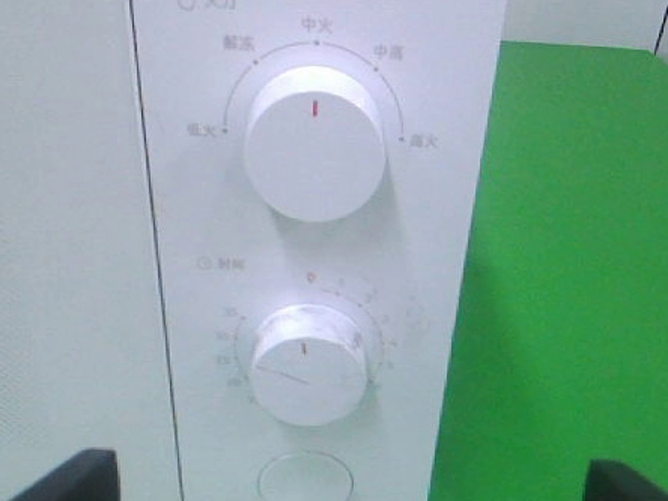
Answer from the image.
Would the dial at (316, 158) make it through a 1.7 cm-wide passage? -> No.
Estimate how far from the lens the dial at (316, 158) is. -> 19.2 cm.
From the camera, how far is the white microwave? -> 21.6 cm.
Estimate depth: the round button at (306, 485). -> 27.9 cm.
